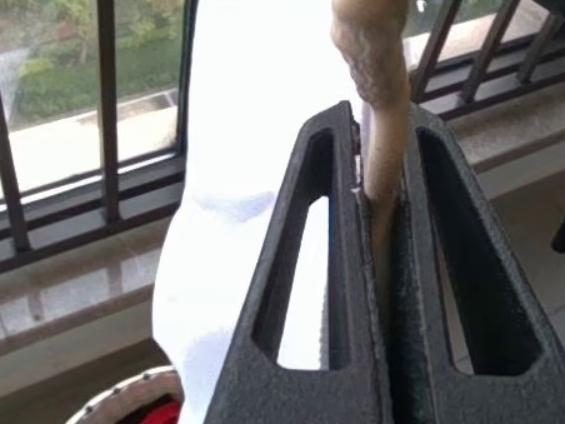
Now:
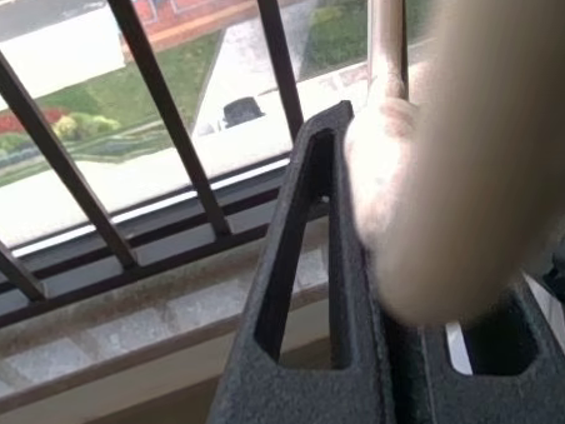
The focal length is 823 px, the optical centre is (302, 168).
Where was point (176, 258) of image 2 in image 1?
out of view
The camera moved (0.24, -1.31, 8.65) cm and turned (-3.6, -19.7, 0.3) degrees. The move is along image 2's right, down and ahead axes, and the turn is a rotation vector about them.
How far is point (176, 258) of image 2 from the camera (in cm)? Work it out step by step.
Match in image 1: out of view, so can't triangulate
Estimated depth ≈ 115.3 cm
